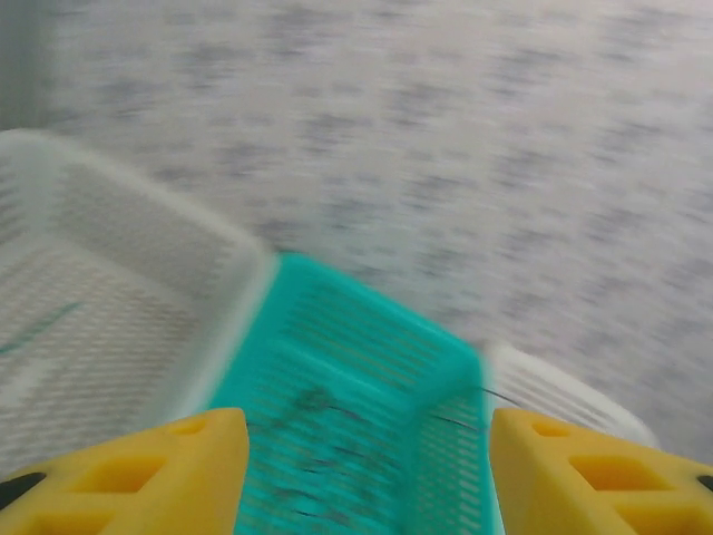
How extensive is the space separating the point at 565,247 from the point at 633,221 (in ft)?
0.219

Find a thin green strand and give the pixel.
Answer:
(39, 327)

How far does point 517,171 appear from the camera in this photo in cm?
40.7

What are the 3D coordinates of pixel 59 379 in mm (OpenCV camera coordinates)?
(-252, 93, 361)

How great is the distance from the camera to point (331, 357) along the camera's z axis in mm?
511

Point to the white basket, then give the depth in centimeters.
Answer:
(100, 280), 44.1 centimeters

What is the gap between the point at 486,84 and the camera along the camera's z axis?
14.30 inches

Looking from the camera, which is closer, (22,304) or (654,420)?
(22,304)

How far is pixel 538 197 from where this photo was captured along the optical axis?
16.59 inches

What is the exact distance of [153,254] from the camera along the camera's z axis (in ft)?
1.478

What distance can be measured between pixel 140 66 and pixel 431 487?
476 mm

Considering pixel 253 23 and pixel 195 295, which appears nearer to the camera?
pixel 253 23

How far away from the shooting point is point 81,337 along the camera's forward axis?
0.393 meters

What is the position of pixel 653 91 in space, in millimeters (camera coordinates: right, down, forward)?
(239, -145, 355)

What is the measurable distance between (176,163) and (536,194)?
35.5cm

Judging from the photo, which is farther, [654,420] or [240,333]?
[654,420]

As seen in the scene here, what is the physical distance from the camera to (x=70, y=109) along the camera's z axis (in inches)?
16.14

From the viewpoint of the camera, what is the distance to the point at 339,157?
0.415 m

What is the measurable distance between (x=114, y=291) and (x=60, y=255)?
0.212 ft
